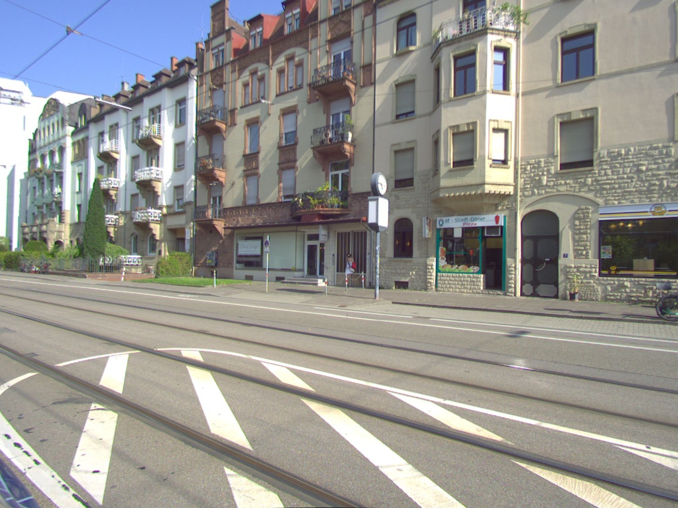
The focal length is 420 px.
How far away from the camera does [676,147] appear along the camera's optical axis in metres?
15.2

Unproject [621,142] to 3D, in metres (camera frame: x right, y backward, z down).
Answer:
(10.54, -16.14, -4.05)

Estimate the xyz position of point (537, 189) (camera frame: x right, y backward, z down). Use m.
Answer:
(8.22, -17.82, -2.61)

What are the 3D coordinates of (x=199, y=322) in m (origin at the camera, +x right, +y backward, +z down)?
(-3.35, -10.05, 1.59)

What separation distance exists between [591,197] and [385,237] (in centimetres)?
922

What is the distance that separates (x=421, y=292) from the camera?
20456mm

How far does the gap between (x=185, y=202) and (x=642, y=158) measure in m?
28.8

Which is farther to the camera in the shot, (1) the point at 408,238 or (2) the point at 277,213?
(2) the point at 277,213

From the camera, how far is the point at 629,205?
15.9 m

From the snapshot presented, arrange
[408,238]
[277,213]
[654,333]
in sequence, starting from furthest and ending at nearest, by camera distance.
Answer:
[277,213] → [408,238] → [654,333]

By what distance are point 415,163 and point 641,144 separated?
356 inches

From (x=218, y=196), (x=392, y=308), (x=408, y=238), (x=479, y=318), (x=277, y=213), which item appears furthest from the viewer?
(x=218, y=196)

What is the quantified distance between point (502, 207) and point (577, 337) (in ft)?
31.5

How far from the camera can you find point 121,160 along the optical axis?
39795 millimetres

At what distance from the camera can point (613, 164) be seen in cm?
1625

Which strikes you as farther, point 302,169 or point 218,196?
point 218,196

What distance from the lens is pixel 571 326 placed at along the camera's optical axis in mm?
11898

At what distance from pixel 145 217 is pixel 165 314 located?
26162mm

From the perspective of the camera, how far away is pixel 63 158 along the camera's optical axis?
47705mm

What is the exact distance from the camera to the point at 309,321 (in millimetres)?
11221

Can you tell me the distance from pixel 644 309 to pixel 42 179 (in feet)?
200

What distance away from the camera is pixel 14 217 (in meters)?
60.8
